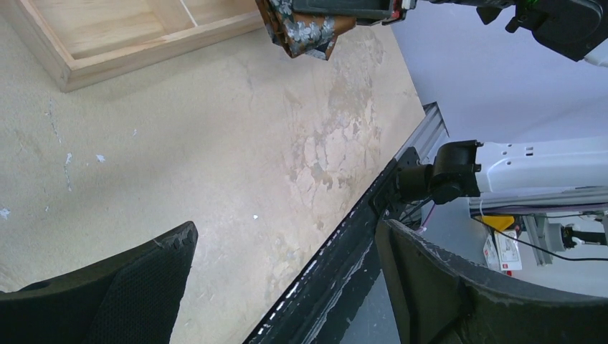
How much further along its pointing direction must the tool tip go to reach the level of the wooden tray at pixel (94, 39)? Answer in m. Answer in a sentence. The along-axis distance from the fingertips to the wooden tray works out to 0.183m.
You're trying to reach the wooden tray. Move left or right? Answer in a sentence. Relative to the end effector, the wooden tray falls on the left.
Check the distance from my fingertips to the fabric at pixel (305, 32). Answer in m. Answer in a sentence. The fabric lies roughly 0.180m from the fingertips.
